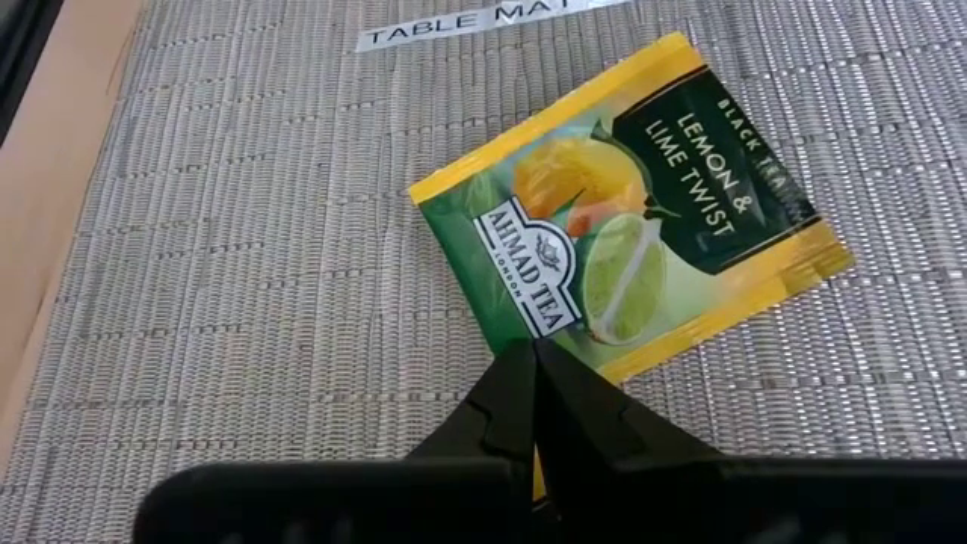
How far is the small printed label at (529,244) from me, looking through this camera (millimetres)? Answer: 120mm
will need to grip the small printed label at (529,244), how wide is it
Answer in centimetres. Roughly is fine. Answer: 2cm
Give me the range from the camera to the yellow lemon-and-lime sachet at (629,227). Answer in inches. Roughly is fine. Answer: 5in
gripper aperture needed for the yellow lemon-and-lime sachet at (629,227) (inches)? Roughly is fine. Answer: 3in
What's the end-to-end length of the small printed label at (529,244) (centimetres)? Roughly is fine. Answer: 4cm
